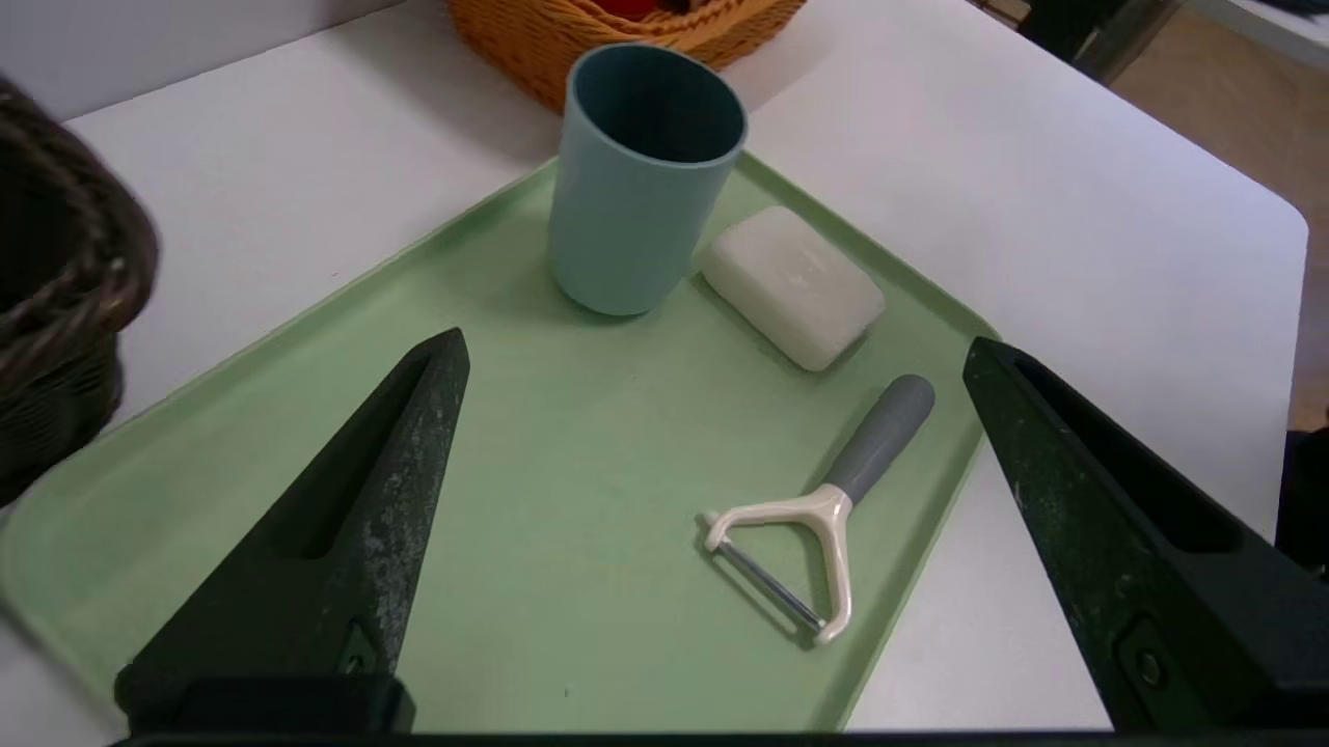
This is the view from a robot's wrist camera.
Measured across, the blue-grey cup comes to 7 cm.
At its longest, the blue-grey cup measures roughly 12 cm.
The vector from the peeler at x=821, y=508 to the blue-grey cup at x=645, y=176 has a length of 15 cm.
